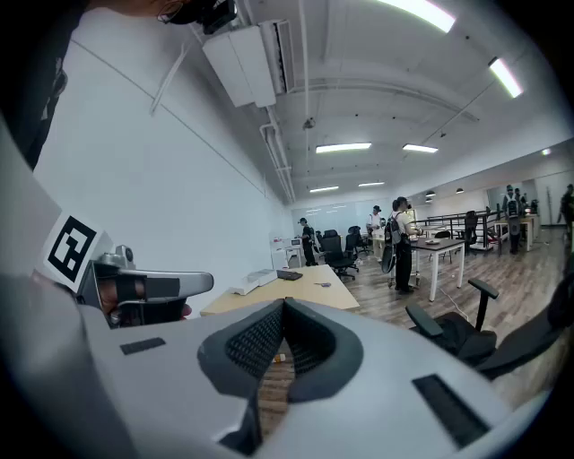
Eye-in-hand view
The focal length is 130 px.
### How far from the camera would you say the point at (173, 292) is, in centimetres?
10.1 centimetres.

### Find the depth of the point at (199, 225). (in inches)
36.2 inches.

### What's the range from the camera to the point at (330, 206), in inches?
205.9 inches.

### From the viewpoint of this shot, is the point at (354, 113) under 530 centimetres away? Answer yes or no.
Yes.

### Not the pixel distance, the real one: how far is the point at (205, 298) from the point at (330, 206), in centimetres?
519.8 centimetres.

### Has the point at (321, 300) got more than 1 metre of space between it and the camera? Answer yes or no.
No.

